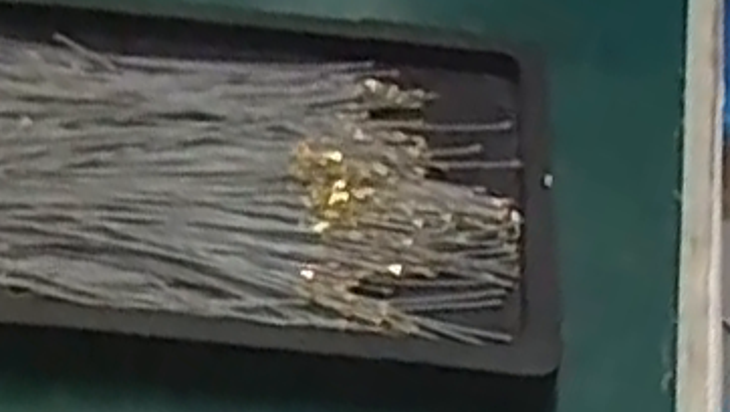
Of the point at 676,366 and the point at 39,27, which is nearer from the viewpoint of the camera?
the point at 676,366

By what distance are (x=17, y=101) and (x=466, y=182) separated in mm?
152

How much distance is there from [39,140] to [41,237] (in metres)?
0.038

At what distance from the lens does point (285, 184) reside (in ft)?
1.332

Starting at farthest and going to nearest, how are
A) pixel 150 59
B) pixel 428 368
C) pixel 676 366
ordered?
pixel 150 59, pixel 676 366, pixel 428 368

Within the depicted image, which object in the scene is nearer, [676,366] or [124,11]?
[676,366]

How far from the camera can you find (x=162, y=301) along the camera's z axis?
1.231 feet

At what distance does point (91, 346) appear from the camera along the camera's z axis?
36.2cm

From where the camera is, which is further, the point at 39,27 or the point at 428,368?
the point at 39,27

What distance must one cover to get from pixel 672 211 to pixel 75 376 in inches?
8.73

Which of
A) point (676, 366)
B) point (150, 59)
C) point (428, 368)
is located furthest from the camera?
point (150, 59)

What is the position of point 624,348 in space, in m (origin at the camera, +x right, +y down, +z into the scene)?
(0.083, 0.045, 0.402)

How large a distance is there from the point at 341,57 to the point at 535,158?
82mm

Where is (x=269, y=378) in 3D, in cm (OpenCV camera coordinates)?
(-2.8, 5.0, 36.7)

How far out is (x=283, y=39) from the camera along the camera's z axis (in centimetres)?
46.2

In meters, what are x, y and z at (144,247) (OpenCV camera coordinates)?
(-0.067, 0.013, 0.385)

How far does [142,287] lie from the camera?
0.379 metres

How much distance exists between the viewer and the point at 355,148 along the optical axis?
16.85 inches

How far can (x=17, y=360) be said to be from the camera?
365 mm

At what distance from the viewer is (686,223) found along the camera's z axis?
453mm

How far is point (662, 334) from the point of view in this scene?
0.407m

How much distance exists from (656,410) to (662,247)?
0.071 m

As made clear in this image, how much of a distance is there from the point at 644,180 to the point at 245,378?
181 millimetres
